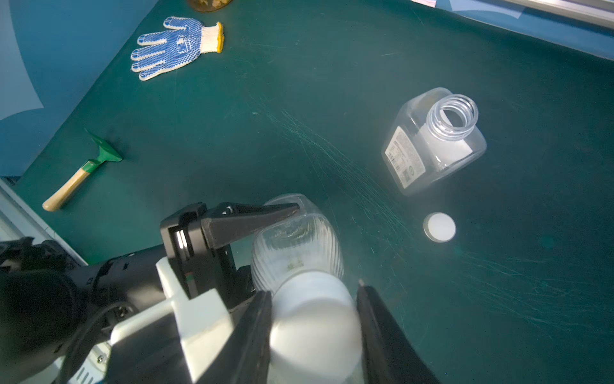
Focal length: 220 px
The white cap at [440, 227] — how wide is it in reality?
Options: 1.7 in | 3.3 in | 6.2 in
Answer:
1.7 in
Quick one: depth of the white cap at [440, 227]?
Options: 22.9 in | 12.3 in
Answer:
12.3 in
